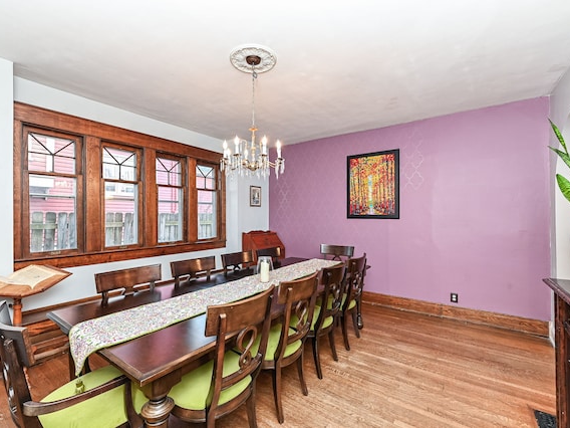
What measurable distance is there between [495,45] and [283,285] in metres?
2.37

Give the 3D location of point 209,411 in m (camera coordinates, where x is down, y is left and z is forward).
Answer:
(0.90, 0.35, 1.29)

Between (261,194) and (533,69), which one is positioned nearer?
(533,69)

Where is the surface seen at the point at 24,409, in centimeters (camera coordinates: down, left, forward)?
(71, 95, 102)

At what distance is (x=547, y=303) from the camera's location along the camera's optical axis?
3.18 metres

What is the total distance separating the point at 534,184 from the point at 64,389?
4408 millimetres

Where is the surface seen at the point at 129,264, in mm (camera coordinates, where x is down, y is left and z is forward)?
(630, 1934, 3513)

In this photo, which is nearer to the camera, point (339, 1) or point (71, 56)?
point (339, 1)

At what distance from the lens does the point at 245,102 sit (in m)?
3.23

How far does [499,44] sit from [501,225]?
208 cm

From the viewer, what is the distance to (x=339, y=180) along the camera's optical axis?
4590mm

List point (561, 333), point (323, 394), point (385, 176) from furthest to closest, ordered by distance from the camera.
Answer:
1. point (385, 176)
2. point (323, 394)
3. point (561, 333)

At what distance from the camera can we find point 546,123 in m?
3.17

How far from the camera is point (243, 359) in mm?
1443

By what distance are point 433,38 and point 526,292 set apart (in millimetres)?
2957

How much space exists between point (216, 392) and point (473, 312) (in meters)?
3.47

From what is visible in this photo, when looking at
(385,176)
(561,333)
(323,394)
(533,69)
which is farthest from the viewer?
(385,176)

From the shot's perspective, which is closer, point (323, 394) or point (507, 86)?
point (323, 394)

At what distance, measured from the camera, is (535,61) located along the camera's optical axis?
2.44 metres

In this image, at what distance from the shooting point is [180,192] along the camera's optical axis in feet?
13.9

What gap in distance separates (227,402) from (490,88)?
3563 millimetres

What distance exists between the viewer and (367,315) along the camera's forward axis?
12.3 feet

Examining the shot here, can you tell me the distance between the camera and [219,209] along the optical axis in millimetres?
4797
